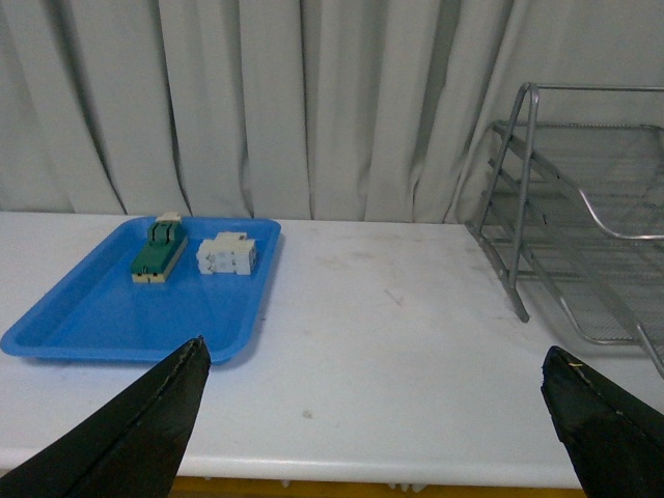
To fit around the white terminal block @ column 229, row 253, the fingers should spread 8.2cm.
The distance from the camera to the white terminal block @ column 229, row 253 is 59.1cm.
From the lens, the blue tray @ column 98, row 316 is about 52.0cm away.
